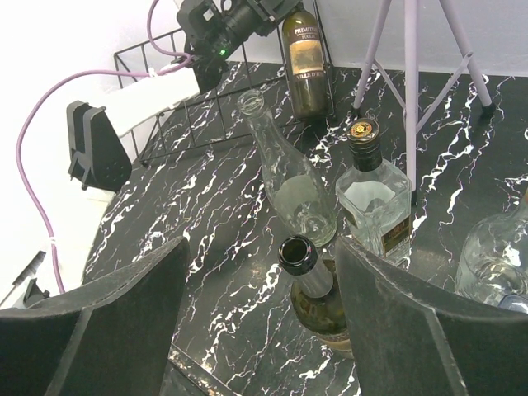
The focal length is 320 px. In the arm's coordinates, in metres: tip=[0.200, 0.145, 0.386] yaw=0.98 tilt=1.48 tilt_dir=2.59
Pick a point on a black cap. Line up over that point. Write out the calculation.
Black cap: at (298, 252)
Going straight down, the gripper lands at: (364, 364)
Offset right in the picture ≈ -0.007 m
Offset up in the picture ≈ 0.037 m
Picture right, in the arm's axes = (cos(yaw), sin(yaw)) = (cos(0.98), sin(0.98)) = (0.557, 0.830)
Picture up, in the arm's axes = (-sin(yaw), cos(yaw)) = (-0.830, 0.557)
Move = offset right · picture right + offset up · picture up = -0.007 · (0.557, 0.830) + 0.037 · (-0.830, 0.557) = (-0.035, 0.015) m
Goal = tip + move = (0.200, 0.145) + (-0.035, 0.015) = (0.165, 0.160) m
Length of the move = √((-0.035)² + 0.015²) = 0.038 m
Lined up before the move (within 0.02 m)? 0.038 ≥ 0.02, so no
